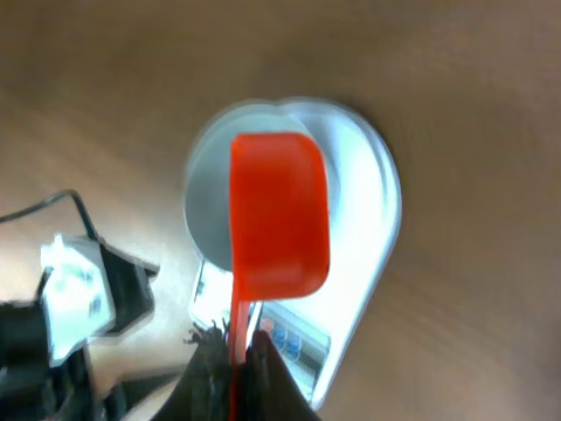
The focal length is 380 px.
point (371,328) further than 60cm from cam nope
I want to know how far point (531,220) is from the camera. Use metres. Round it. Roughly 0.25m from the viewpoint.
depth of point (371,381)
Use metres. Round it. The depth is 0.29m.
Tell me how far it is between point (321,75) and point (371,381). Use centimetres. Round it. Estimated: 25cm.
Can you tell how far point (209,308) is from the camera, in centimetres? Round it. Looks like 36cm.
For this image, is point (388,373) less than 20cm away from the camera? nope
